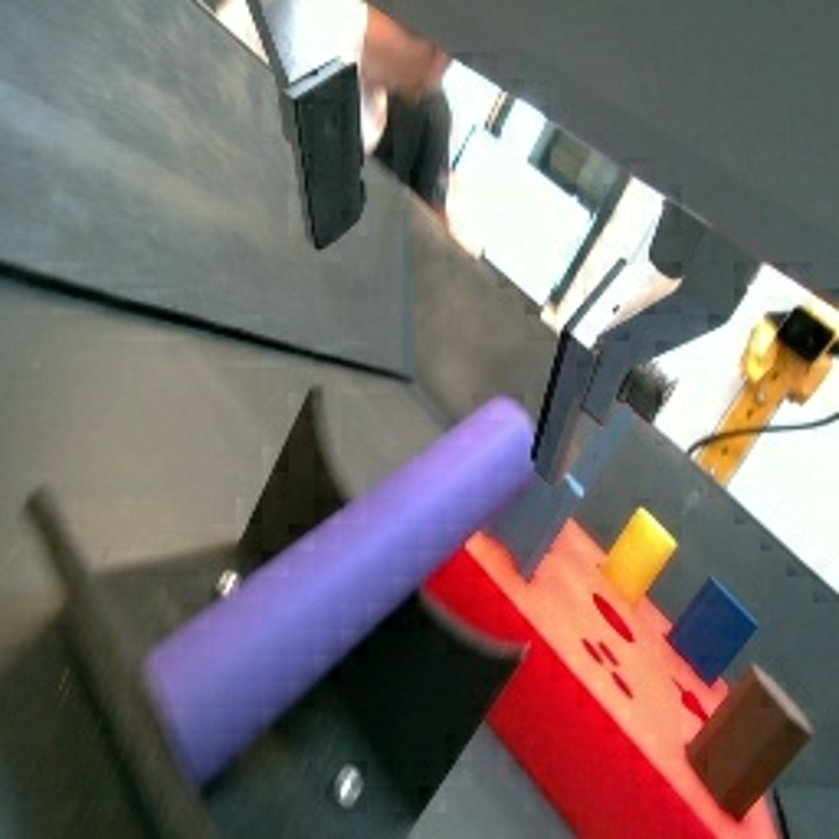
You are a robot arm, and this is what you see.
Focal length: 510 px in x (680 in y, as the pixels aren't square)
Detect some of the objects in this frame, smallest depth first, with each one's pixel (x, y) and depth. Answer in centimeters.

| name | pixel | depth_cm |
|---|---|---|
| purple cylinder | [240, 663] | 14.2 |
| brown cylinder | [758, 729] | 25.1 |
| red box with holes | [601, 712] | 25.3 |
| blue block | [712, 630] | 38.5 |
| yellow cylinder | [643, 548] | 39.7 |

